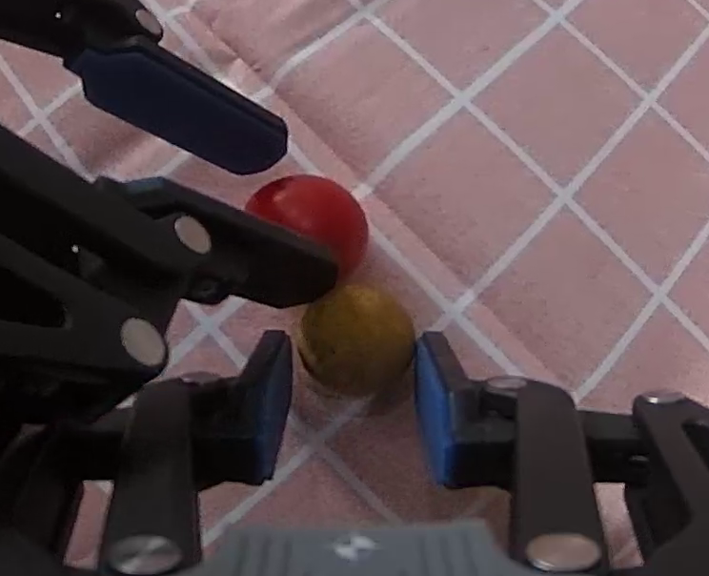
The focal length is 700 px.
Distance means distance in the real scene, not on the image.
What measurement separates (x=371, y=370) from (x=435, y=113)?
0.077 m

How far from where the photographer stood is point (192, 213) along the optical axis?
11.8 centimetres

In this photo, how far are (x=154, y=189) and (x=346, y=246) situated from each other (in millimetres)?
62

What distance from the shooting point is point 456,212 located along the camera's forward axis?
0.610 feet

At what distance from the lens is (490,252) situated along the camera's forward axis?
0.184m

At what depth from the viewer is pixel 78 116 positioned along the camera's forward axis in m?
0.186

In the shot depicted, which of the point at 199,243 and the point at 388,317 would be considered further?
the point at 388,317

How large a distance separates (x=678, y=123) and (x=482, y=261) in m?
0.079

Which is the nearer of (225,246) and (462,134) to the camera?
(225,246)

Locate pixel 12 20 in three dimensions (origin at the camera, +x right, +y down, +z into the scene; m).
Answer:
(-0.068, -0.051, 0.123)

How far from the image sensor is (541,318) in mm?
181

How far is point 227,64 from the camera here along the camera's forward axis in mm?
192

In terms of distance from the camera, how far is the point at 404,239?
184 millimetres

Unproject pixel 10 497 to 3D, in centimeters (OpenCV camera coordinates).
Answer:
(-3.6, 2.3, 6.7)

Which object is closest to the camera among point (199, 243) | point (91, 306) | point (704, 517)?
point (704, 517)

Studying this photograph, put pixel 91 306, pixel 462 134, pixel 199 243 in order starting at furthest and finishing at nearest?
pixel 462 134
pixel 199 243
pixel 91 306

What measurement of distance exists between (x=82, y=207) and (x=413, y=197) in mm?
107

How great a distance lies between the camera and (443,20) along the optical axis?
0.200 m

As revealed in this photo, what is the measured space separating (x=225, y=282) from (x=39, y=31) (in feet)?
0.211

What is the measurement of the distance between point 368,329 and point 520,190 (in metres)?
0.064

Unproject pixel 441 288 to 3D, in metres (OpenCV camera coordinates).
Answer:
(0.022, 0.000, 0.181)

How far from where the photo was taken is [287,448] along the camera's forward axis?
0.560ft

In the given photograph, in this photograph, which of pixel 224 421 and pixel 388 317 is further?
pixel 388 317
